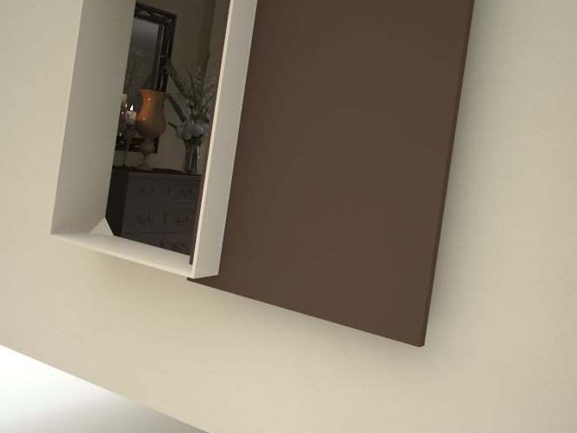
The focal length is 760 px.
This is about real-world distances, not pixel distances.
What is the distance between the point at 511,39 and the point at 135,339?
1.98 meters

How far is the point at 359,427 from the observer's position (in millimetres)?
2740

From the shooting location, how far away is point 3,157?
3858mm

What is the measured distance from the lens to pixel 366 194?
2572 millimetres

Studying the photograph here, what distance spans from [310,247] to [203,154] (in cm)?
324

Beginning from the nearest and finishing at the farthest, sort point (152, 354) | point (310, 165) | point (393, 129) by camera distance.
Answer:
point (393, 129)
point (310, 165)
point (152, 354)

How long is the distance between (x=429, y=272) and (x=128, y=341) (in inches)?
59.4

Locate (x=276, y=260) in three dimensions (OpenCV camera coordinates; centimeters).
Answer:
(-4, 16, 278)

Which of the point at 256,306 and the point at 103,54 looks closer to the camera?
the point at 256,306

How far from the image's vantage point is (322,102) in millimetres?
2666

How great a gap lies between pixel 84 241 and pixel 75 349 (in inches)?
24.9

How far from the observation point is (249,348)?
3.01 metres

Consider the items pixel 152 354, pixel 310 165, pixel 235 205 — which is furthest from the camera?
pixel 152 354

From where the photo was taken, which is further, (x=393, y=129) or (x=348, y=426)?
(x=348, y=426)

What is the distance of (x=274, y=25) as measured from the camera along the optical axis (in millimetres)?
2780

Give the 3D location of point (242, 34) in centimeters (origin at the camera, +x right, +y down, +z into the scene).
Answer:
(-17, -67, 279)

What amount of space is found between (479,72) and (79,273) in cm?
204

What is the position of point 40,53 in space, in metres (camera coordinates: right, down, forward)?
(-1.21, -0.79, 3.71)

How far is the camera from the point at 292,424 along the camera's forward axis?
2.89 m

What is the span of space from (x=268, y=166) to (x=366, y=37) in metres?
0.59

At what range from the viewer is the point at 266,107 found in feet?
9.19

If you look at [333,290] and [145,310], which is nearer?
[333,290]

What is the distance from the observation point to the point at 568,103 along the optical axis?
232cm
